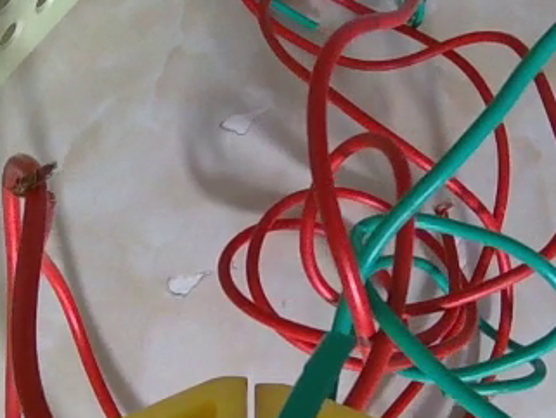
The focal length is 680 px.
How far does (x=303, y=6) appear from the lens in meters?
0.22

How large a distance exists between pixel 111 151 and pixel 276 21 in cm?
6.8

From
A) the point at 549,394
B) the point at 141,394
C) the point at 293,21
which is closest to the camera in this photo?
the point at 141,394

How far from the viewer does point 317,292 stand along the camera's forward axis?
18.9 centimetres

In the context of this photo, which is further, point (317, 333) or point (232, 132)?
point (232, 132)

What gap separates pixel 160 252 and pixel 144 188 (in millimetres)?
19

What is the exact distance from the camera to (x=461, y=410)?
191 millimetres

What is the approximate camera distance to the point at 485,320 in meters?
0.20

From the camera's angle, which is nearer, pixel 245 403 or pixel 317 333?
pixel 245 403

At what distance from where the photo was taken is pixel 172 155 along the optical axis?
0.632 feet

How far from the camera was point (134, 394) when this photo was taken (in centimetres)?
16.8

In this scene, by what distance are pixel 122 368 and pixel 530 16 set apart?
19.0 cm

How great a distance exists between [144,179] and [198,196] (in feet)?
0.05

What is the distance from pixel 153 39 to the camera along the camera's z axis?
204 millimetres

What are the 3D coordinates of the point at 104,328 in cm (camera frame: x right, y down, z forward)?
(-4.4, 3.0, 17.1)

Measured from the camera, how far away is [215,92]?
0.668 ft

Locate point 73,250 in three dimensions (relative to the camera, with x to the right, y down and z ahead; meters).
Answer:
(-0.053, 0.011, 0.176)

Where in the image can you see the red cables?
(321, 163)
